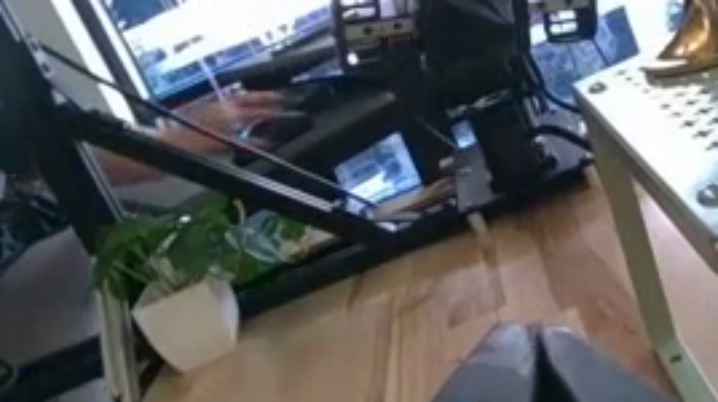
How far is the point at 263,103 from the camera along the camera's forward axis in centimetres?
139.5

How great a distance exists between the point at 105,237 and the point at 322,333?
0.697 ft

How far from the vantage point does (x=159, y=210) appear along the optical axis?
0.792 meters

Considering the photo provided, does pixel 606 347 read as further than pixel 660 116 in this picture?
Yes

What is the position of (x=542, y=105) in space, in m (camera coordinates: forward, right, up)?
(0.773, 0.168, 0.086)

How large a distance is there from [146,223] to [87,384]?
0.211 meters

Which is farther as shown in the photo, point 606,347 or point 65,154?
point 65,154

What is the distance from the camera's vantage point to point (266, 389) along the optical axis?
0.644 meters

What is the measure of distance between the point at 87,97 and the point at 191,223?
0.176m

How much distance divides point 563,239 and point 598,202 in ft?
0.214

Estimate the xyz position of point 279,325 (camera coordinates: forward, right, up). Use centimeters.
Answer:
(75.8, -6.5, -10.7)

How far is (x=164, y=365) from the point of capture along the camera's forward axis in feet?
2.578

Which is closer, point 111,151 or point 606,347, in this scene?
point 606,347

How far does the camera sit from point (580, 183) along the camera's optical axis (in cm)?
74.6

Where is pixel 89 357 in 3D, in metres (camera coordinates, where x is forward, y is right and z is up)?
(0.862, -0.253, -0.150)

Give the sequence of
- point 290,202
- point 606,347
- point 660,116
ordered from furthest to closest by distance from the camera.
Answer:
1. point 290,202
2. point 606,347
3. point 660,116

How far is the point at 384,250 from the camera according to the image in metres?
0.785

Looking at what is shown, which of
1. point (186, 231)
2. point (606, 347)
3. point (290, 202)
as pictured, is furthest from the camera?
point (290, 202)

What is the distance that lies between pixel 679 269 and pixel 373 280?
293 mm

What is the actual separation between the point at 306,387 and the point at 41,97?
0.352m

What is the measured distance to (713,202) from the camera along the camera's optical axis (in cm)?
22.9

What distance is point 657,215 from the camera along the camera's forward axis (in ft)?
2.001

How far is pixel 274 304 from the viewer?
80.6 cm
